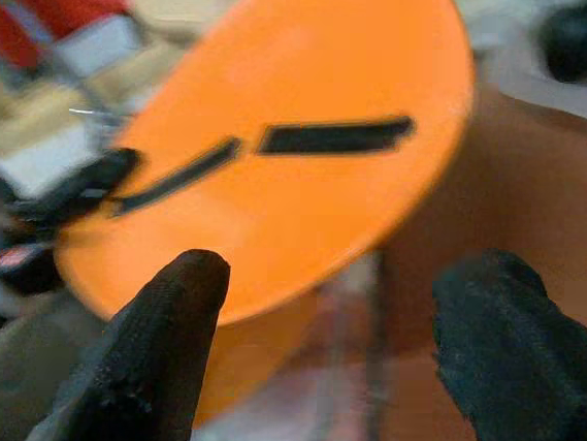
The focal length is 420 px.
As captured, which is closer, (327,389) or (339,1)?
(327,389)

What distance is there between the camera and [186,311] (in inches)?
2.99

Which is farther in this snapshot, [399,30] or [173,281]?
[399,30]

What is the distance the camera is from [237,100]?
0.795ft

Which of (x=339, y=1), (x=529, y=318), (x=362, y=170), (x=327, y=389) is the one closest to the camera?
(x=529, y=318)

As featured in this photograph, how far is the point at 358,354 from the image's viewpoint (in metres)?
0.188

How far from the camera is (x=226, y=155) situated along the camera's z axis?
0.729 ft

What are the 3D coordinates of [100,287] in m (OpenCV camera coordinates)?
(-0.094, 0.033, 0.201)

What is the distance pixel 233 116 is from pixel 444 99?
132 mm

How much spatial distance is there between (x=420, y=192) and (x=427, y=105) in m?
0.037

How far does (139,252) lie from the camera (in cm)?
21.6

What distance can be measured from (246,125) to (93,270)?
11.0cm

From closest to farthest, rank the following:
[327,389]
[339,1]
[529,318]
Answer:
[529,318] < [327,389] < [339,1]

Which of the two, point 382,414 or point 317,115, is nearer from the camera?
point 382,414

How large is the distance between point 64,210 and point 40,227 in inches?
0.66

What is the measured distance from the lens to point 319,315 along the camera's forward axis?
0.213 m

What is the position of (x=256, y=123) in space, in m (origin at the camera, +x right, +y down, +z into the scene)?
(-0.020, -0.051, 0.220)

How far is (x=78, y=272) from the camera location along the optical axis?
0.217 metres

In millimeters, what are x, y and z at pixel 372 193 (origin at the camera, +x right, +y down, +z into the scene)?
(27, -9, 140)

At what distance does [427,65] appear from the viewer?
15.0cm

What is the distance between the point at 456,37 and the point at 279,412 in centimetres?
16.4

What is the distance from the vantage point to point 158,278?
85 millimetres
